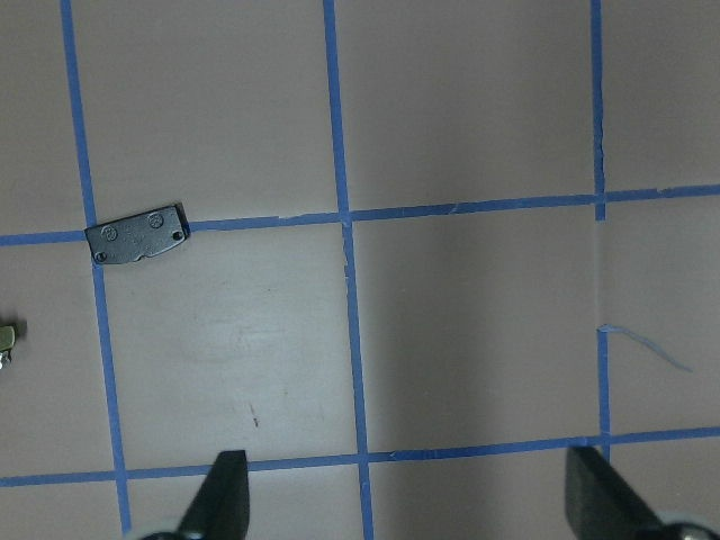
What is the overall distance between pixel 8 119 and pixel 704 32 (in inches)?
25.73

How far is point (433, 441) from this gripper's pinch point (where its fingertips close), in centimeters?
38.1

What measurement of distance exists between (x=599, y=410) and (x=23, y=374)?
0.568 meters

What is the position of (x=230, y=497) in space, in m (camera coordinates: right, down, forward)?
(-0.033, 0.055, 0.128)

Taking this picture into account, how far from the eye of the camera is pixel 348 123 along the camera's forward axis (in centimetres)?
48.8

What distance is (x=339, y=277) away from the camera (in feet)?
1.648

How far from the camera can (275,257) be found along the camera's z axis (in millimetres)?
500

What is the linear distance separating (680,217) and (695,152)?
63 mm

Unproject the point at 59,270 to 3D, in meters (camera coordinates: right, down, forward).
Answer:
(-0.291, -0.002, 0.499)

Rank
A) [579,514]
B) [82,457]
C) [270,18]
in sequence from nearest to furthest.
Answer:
[579,514]
[270,18]
[82,457]

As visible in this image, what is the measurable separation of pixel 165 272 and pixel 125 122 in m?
0.145

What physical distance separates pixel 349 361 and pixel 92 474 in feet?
0.923

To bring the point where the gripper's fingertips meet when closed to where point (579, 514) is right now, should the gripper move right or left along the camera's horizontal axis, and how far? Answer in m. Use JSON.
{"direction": "right", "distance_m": 0.044}

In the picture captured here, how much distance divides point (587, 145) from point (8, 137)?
0.544 meters

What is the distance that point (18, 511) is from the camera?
0.523 metres

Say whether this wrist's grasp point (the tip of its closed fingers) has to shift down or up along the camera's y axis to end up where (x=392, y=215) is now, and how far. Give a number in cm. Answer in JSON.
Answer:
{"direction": "up", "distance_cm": 11.1}

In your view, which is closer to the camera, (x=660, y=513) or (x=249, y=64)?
(x=249, y=64)

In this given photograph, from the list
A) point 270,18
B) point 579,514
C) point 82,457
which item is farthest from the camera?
point 82,457

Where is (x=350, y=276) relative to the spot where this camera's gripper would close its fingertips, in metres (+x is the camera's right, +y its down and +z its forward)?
(-0.025, -0.054, 0.342)

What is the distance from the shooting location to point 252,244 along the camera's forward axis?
0.498 meters

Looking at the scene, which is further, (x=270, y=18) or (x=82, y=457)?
(x=82, y=457)

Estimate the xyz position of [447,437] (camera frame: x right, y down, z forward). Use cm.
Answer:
(8.4, 16.4, 51.9)

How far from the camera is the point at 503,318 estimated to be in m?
0.508

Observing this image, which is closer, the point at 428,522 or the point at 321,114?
the point at 321,114

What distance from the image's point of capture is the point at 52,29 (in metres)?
0.476

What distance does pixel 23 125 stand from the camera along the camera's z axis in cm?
48.5

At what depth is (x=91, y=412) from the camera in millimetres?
514
